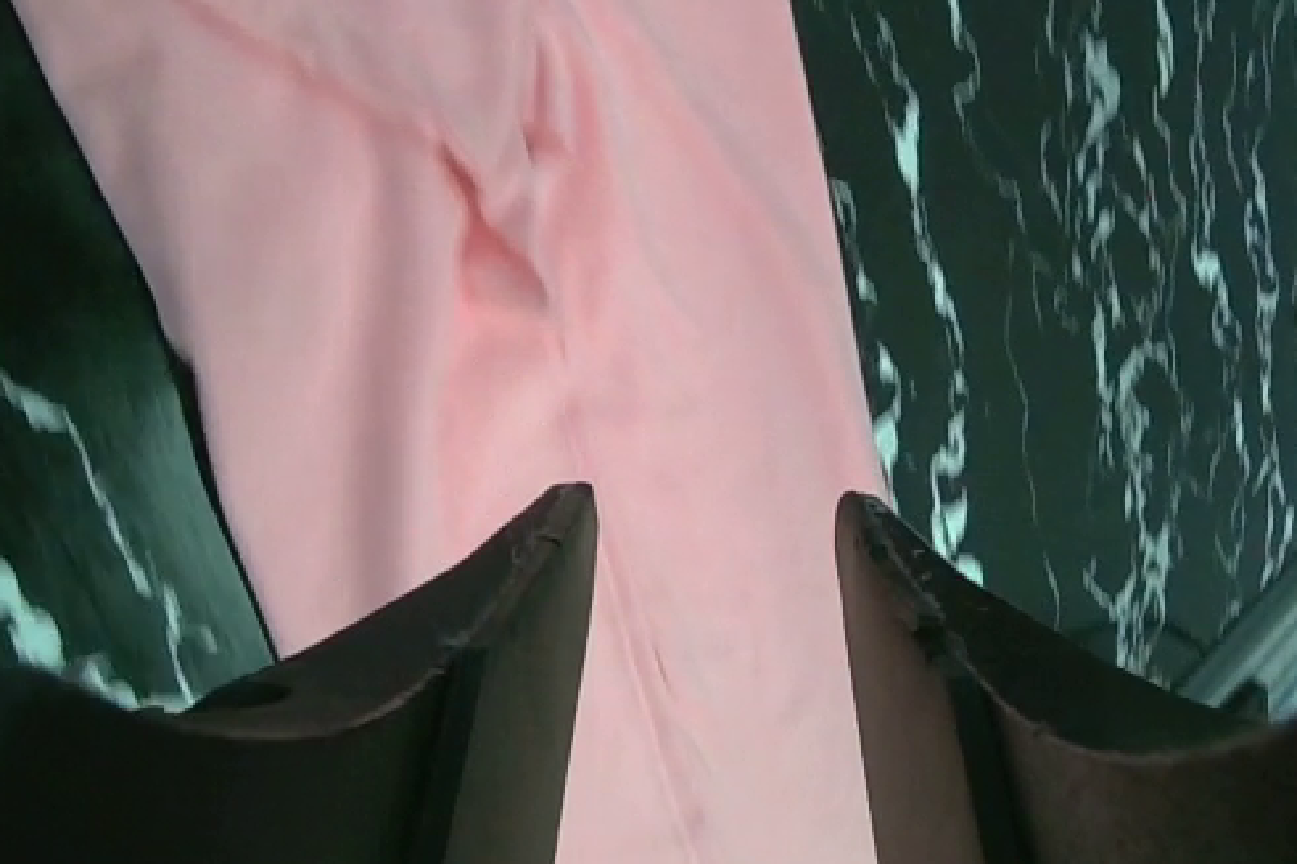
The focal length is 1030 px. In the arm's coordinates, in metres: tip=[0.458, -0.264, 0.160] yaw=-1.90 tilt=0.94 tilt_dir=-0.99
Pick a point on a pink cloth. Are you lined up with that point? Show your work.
Pink cloth: pixel (410, 25)
Going straight down, the gripper lands at: (355, 378)
Gap right in the image ≈ 0.016 m
Gap up in the image ≈ 0.086 m
Image right, in the arm's axes = (cos(yaw), sin(yaw)) = (cos(-1.90), sin(-1.90)) = (-0.323, -0.946)
Image up, in the arm's axes = (-sin(yaw), cos(yaw)) = (0.946, -0.323)
Move = gap right * image right + gap up * image up = 0.016 * (-0.323, -0.946) + 0.086 * (0.946, -0.323) = (0.076, -0.043) m
New position = tip + move = (0.458, -0.264) + (0.076, -0.043) = (0.534, -0.307) m
Distance to move = sqrt(0.076^2 + (-0.043)^2) = 0.087 m
Lined up (within 0.02 m)? 0.087 >= 0.02, so no
